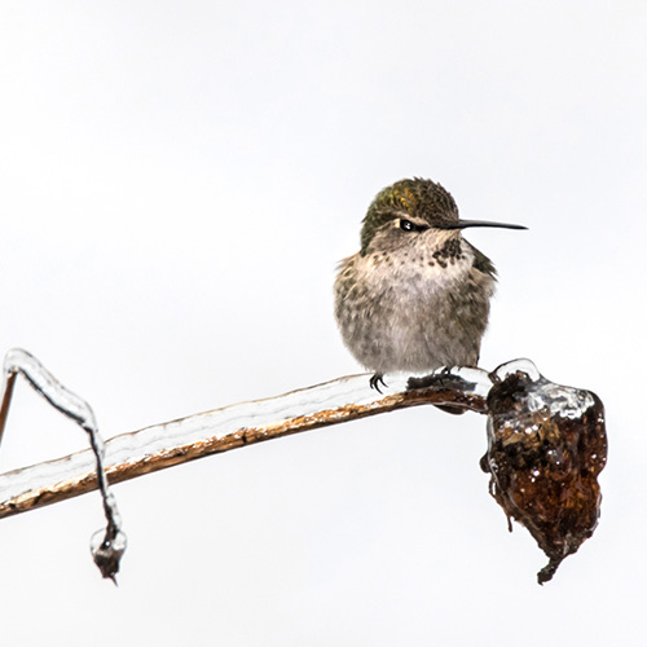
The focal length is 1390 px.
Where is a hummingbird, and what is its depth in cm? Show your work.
Pixel: (414, 284)
Opposite edges: (406, 369), (425, 180)
Apparent span = sqrt((425 - 406)^2 + (369 - 180)^2) = 190 px
Physical span ≈ 4.0 cm
Distance = focal length * physical span / apparent span = 1390 * 4.0 / 190 = 29.3 cm
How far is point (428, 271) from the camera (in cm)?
28.8
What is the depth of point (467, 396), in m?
0.213
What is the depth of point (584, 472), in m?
0.198
